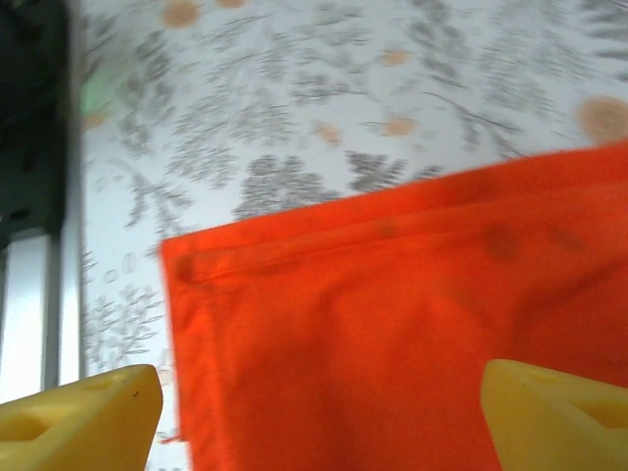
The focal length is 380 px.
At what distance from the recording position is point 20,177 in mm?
217

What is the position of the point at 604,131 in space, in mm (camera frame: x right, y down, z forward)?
(175, -63, 230)

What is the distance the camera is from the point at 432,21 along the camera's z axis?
27.1 centimetres

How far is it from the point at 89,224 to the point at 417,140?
0.648 ft

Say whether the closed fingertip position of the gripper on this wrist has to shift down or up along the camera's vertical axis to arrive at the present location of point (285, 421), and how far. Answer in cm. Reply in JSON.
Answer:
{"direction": "down", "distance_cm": 4.4}

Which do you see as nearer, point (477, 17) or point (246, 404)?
point (246, 404)

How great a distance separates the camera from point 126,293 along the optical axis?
200mm

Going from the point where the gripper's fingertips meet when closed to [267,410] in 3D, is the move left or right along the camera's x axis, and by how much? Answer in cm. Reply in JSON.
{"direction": "left", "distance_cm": 2.3}

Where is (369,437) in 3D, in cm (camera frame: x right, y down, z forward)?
(2.2, 8.6, 16.2)

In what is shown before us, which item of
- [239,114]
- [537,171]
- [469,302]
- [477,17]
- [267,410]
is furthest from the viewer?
[477,17]

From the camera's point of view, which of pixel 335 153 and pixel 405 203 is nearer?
pixel 405 203

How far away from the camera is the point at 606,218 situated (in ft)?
0.651

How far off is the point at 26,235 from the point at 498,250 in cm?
25.5

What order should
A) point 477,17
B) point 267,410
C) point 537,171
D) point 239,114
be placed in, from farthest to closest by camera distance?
point 477,17 → point 239,114 → point 537,171 → point 267,410

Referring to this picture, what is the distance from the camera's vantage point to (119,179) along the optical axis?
228 mm

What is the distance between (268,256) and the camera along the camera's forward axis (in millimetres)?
194

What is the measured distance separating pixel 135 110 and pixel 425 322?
0.220 meters

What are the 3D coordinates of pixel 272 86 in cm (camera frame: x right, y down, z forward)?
(-2.9, -9.8, 25.2)

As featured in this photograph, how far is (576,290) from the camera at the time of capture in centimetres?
18.3

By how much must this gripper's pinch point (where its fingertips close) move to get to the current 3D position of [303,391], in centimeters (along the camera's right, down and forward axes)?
(-0.7, 3.3, 7.5)

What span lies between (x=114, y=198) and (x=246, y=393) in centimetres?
13.8

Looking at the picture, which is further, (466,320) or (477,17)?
(477,17)

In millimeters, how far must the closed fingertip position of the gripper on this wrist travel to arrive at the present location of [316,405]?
82

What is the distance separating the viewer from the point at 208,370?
17.3cm

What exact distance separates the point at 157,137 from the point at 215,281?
4.32 inches

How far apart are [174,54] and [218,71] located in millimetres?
37

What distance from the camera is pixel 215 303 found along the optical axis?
7.23 inches
